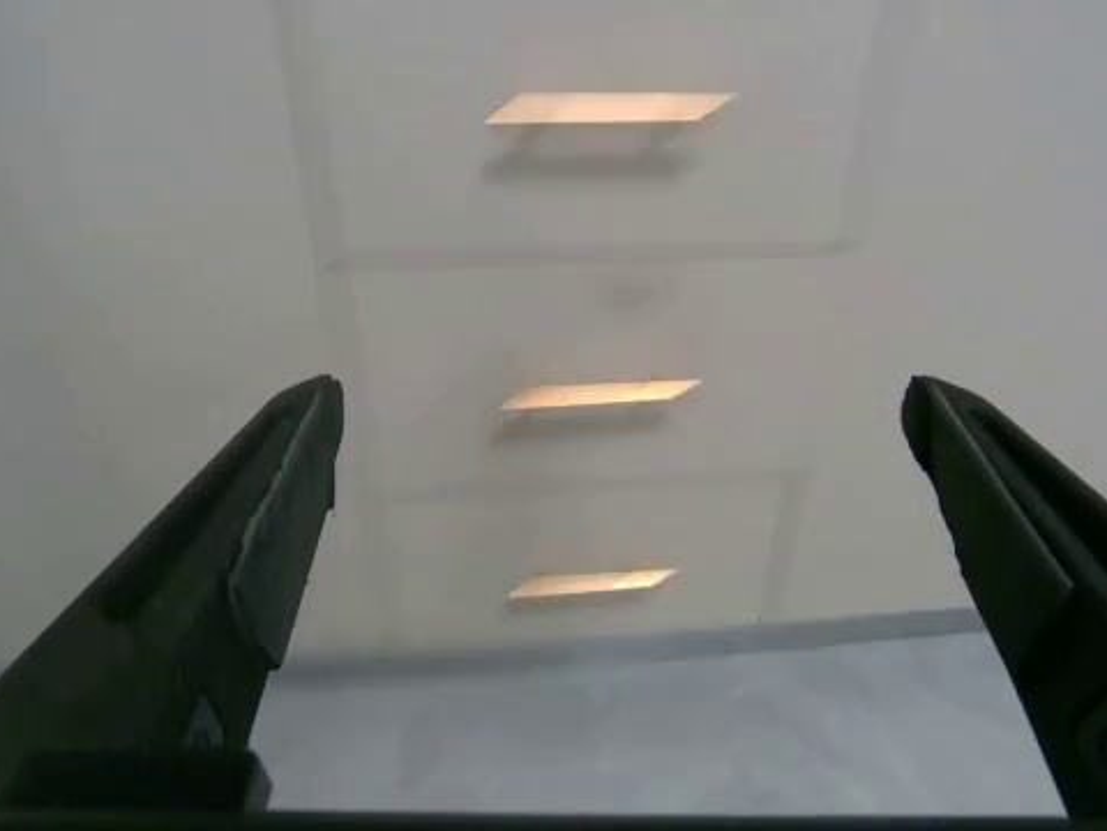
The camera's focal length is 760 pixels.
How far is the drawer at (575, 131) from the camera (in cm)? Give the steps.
True span ≈ 36.2 cm
Endpoints: (321, 131), (854, 131)
Span in pixels = 854 − 321 = 533 px
Distance from the camera = focal length × true span / span in pixels = 760 × 36.2 / 533 = 51.6 cm
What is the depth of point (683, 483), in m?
0.678
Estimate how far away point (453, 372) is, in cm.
59.4
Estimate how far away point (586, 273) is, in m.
0.561
